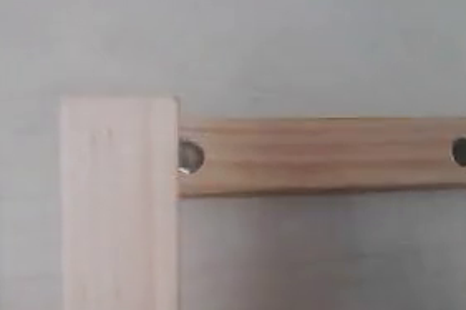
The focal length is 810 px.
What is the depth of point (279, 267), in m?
0.201
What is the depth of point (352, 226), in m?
0.208
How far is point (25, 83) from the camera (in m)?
0.189
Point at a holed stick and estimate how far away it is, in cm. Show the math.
Position in the image: (352, 155)
Edge pixels: (352, 118), (352, 191)
Span in pixels = 191 - 118 = 73 px
Actual span: about 1.9 cm
Depth = focal length * actual span / span in pixels = 810 * 1.9 / 73 = 21.1 cm
